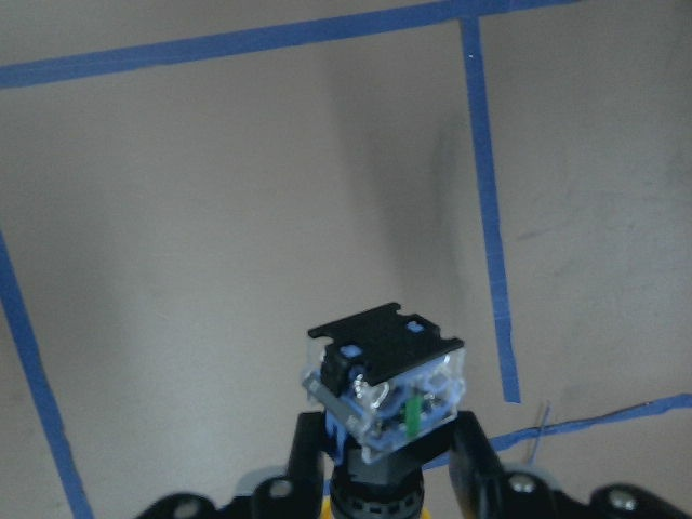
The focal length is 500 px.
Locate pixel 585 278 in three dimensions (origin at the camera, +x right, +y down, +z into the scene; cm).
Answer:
(13.4, 1.0, 28.3)

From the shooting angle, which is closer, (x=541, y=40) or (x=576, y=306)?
(x=541, y=40)

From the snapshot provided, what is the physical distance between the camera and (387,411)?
121 millimetres

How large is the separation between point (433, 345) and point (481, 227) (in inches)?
5.97

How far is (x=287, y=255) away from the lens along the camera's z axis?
25.5 cm

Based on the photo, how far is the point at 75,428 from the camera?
25.5cm

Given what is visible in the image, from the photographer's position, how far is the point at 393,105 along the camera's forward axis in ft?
0.82

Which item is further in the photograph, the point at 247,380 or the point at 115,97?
the point at 247,380

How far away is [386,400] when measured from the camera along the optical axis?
12.0 centimetres

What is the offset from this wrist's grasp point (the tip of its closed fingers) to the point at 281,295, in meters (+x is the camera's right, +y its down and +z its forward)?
(-0.046, -0.040, 0.098)

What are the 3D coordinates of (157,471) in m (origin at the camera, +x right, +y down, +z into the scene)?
(-0.101, 0.112, 0.266)

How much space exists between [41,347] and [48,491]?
0.08 metres

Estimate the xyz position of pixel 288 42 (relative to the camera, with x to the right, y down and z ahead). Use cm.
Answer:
(-2.8, -10.3, 23.6)

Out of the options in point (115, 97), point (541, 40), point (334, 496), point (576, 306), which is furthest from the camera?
point (576, 306)

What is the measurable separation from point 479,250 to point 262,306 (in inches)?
4.69

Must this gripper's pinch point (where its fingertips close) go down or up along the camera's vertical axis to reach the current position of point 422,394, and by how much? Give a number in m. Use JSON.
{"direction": "up", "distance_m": 0.024}

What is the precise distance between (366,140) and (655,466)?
0.900 ft

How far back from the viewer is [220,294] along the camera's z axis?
0.832 ft

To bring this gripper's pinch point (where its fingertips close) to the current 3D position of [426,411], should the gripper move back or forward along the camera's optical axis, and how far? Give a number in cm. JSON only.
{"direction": "back", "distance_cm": 3.2}

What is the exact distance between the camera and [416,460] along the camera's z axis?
130mm

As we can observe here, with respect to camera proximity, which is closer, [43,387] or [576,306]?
[43,387]

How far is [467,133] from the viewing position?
258 mm

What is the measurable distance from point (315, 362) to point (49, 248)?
169mm

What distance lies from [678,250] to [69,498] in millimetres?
362

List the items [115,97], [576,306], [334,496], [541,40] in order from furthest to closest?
[576,306]
[541,40]
[115,97]
[334,496]

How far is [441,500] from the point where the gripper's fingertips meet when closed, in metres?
0.17

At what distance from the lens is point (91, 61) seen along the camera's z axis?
22.5 cm
